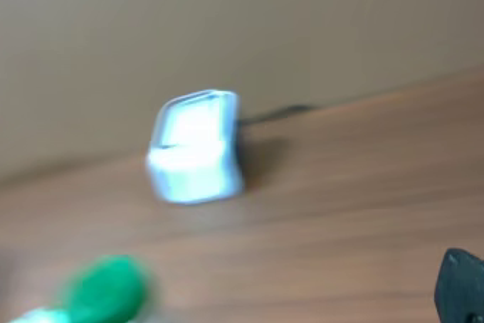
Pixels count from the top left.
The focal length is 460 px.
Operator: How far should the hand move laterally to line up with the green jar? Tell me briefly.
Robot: Something like 0.075 m left.
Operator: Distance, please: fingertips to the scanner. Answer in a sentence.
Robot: It's 0.434 m.
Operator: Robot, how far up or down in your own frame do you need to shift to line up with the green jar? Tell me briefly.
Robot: About 0.176 m down.
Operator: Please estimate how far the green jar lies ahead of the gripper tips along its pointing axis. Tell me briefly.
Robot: Approx. 0.156 m.
